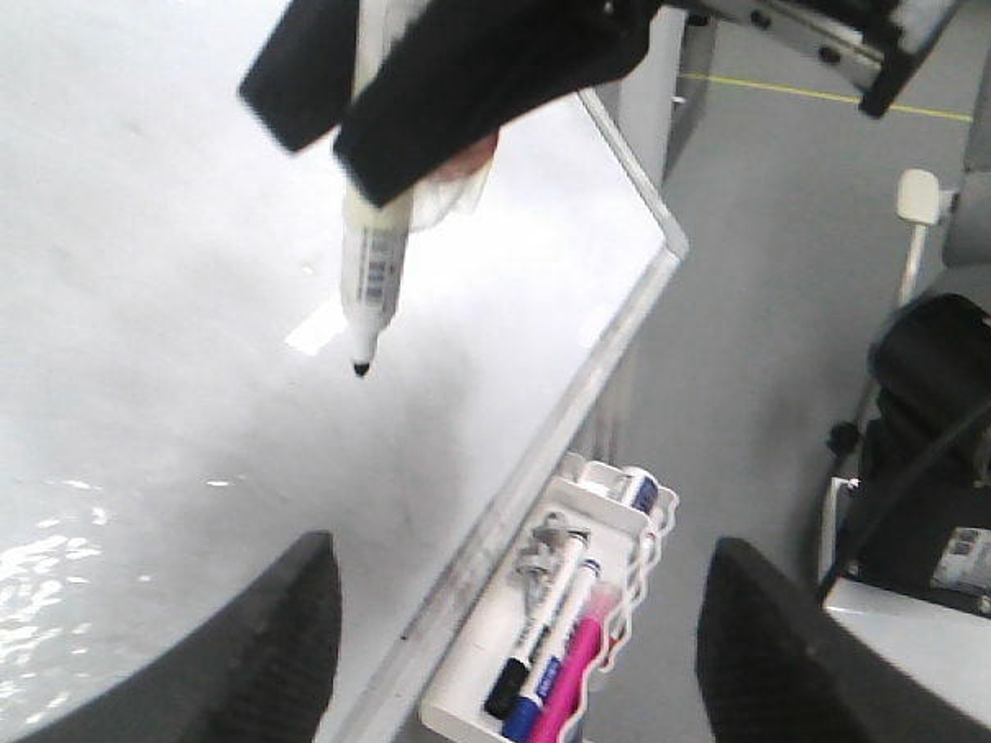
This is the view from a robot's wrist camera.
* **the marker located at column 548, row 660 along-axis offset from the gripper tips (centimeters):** 30.1
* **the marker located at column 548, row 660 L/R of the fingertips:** right
